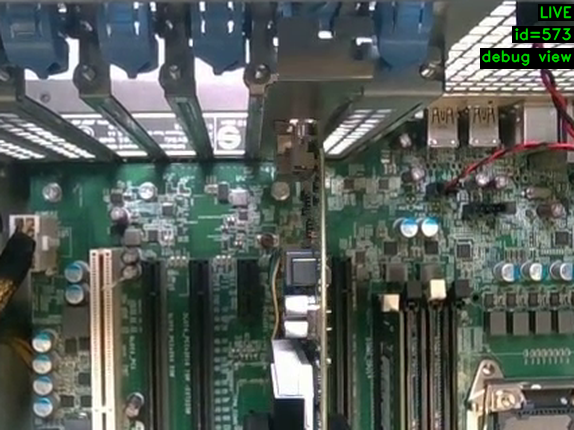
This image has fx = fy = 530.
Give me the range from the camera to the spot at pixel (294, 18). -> 12.4 cm
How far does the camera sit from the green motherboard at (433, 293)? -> 22.3 cm
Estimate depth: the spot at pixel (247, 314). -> 23.2 cm
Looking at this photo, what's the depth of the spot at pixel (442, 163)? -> 24.3 cm
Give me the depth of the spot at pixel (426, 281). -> 24.0 cm
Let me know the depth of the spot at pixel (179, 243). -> 23.3 cm
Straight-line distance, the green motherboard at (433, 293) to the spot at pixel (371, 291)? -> 2.8 cm
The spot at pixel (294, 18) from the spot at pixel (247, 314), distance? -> 14.2 cm
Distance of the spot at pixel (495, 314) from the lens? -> 23.8 cm
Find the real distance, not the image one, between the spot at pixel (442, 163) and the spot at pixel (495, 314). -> 7.1 cm
